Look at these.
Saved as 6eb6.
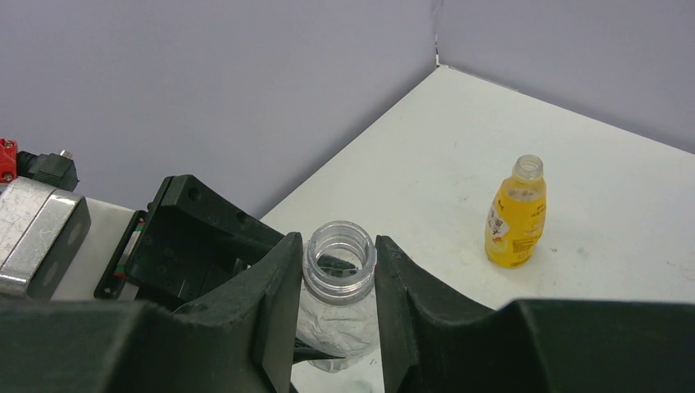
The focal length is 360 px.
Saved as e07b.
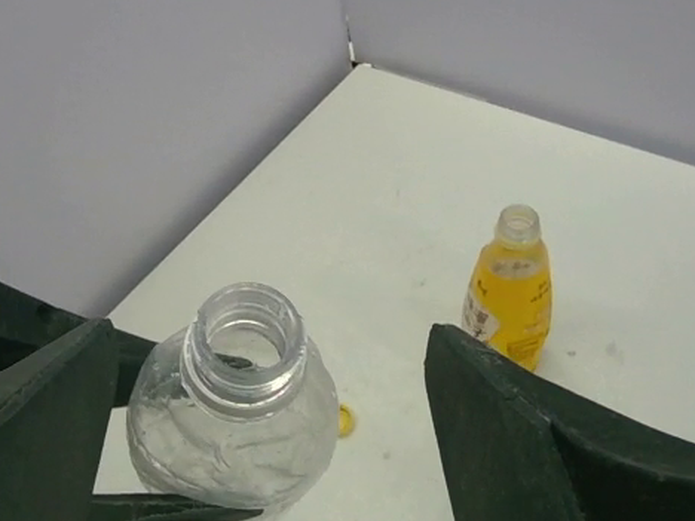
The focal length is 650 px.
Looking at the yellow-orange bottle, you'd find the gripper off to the left in this shot.
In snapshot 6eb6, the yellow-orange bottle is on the right.
